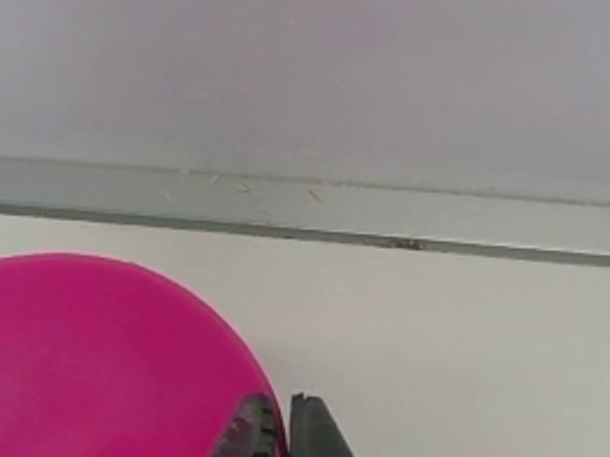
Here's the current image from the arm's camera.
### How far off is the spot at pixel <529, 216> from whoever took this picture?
35.4 cm

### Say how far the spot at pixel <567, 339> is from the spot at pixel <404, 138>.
9.2 cm

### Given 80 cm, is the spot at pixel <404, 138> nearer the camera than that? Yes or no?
Yes

